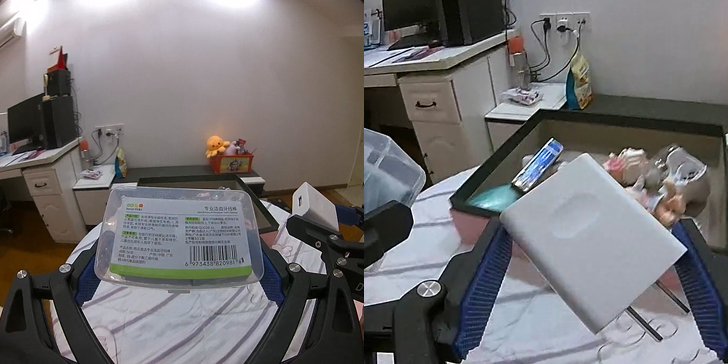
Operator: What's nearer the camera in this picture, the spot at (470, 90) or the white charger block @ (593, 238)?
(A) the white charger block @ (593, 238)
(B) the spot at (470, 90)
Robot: A
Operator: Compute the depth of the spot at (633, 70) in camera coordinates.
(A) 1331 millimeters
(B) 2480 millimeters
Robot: A
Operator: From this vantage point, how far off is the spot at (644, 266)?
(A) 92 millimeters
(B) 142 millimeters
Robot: A
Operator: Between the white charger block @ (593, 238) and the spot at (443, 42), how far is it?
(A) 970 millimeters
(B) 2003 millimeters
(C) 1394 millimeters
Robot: C
